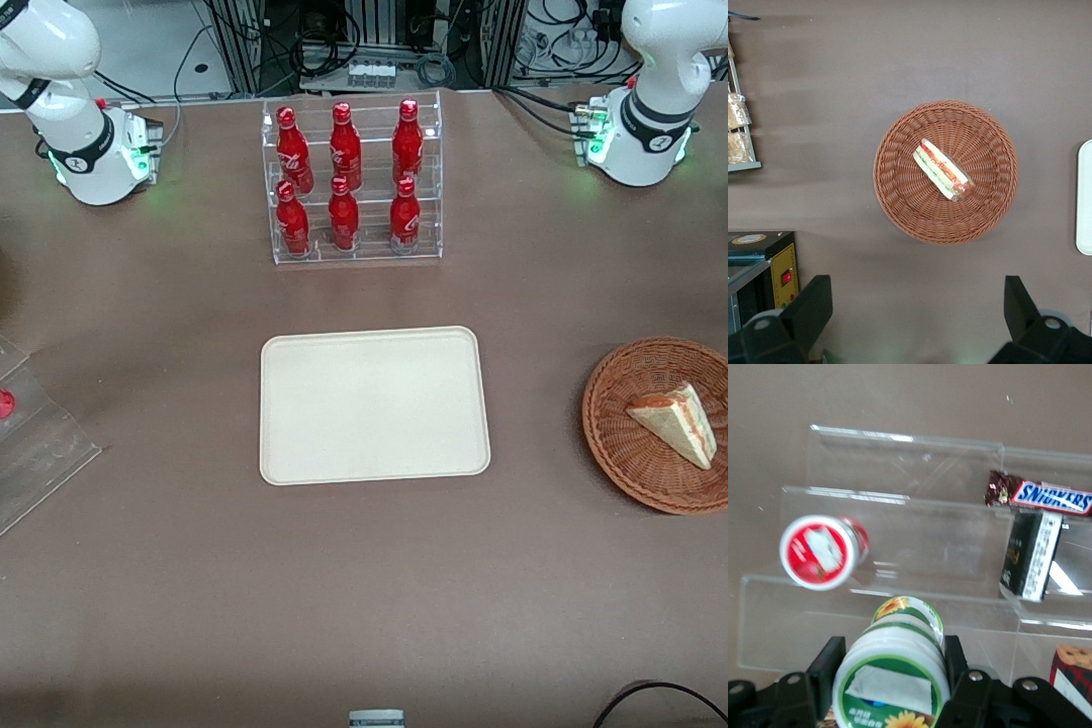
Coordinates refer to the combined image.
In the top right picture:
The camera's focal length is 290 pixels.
Q: distance camera the wicker basket near (896, 199)
Give it in centimeters. Return JSON.
A: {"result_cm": 59.3}
Q: To pick up the wicker basket near (896, 199), how wide is it across in centimeters? Return JSON.
A: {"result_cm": 27.6}
